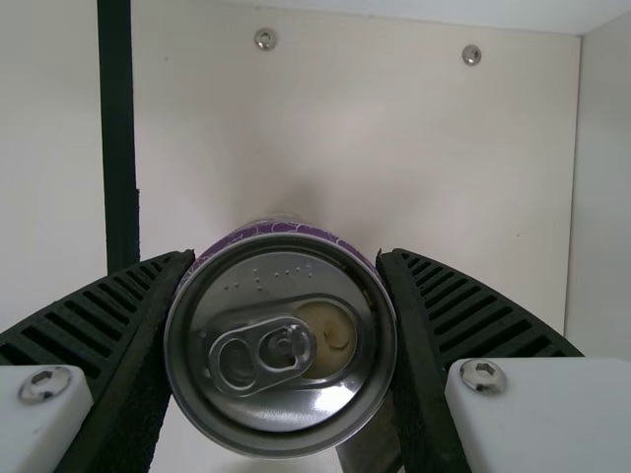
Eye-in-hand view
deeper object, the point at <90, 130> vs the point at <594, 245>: the point at <594, 245>
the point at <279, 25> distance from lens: 24 cm
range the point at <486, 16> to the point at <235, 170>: 19 cm
